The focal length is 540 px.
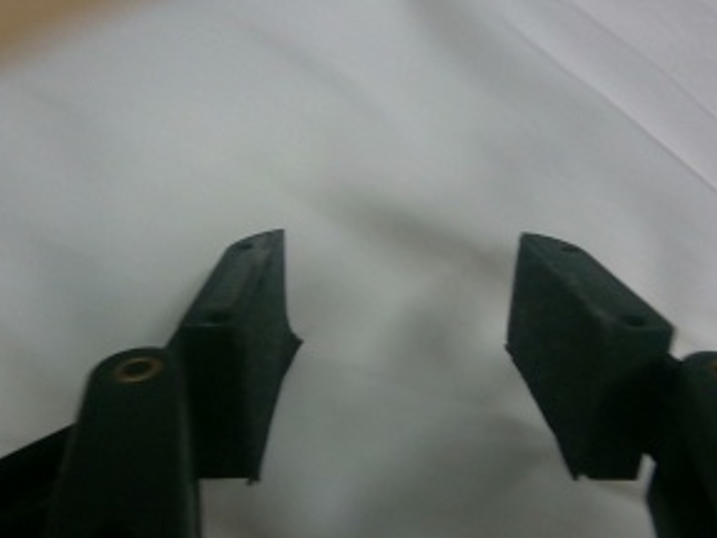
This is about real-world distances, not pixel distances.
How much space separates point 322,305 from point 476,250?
5.0cm

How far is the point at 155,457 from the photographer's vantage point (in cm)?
5.6

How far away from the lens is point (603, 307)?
0.240 ft

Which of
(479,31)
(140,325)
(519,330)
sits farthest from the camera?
(479,31)

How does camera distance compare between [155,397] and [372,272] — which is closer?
[155,397]

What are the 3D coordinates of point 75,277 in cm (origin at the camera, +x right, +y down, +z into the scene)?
(-7.9, 0.2, 14.8)

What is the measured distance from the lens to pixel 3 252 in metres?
0.150

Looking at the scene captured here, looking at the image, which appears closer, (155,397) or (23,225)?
(155,397)

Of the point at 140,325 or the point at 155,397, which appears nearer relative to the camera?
the point at 155,397

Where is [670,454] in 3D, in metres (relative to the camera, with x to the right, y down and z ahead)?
(0.039, 0.023, 0.067)

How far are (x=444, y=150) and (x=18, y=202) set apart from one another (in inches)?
5.28

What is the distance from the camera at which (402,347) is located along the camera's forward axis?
0.145 metres

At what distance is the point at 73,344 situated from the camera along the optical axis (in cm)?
13.9

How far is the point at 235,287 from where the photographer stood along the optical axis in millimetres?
87

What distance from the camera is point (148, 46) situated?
19.7cm

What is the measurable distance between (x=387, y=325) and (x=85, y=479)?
10.1 centimetres

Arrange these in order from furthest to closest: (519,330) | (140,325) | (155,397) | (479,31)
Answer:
(479,31) > (140,325) > (519,330) > (155,397)

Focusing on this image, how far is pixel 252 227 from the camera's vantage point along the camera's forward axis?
15.9 centimetres

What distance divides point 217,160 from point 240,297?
100 mm

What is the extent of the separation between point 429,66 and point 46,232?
0.142m

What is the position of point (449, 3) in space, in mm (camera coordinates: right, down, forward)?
(37, -109, 220)

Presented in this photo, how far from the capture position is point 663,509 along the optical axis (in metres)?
0.068

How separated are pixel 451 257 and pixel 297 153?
0.199ft
